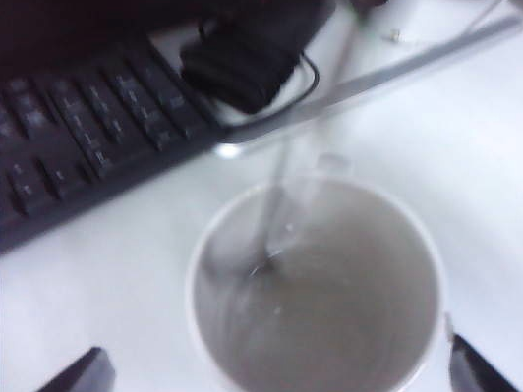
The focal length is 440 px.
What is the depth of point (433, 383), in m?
0.24
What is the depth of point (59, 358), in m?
0.24
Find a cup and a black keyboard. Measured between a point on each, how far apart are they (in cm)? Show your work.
Cup: at (332, 328), depth: about 24.2 cm
Black keyboard: at (87, 127), depth: about 29.6 cm
Difference in the image plane: about 19.7 cm
Depth difference = 29.6 - 24.2 = 5.4 cm
Total distance = sqrt(difference in the image plane^2 + depth difference^2) = sqrt(19.7^2 + 5.4^2) = 20.4 cm
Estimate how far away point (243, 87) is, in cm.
32.8
